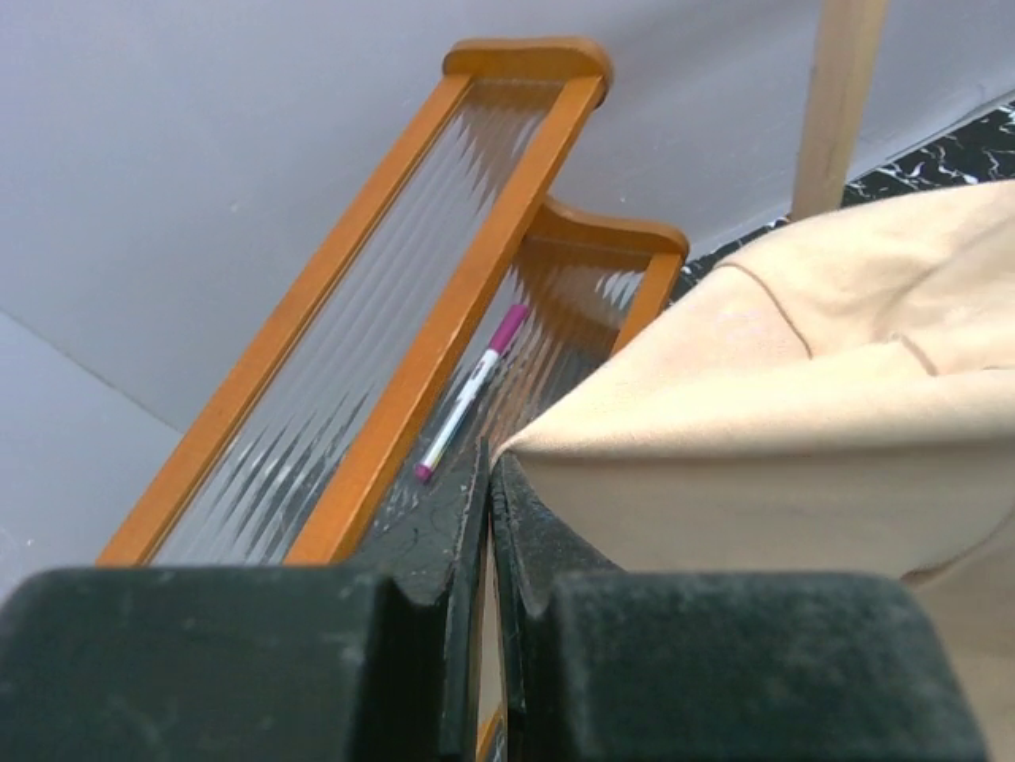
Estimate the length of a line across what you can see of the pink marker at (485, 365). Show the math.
Physical span: about 14.3 cm
Opposite edges: (419, 478), (522, 304)
Span in the image = sqrt((522 - 419)^2 + (478 - 304)^2) = 202 px
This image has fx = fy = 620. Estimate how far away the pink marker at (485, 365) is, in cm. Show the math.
Distance from the camera = focal length * physical span / span in the image = 620 * 14.3 / 202 = 43.9 cm
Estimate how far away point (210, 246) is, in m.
0.465
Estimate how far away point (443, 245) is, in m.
0.313
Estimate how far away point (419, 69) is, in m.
0.430
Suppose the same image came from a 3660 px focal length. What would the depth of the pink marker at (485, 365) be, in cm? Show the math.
Distance from the camera = focal length * physical span / span in the image = 3660 * 14.3 / 202 = 259.1 cm
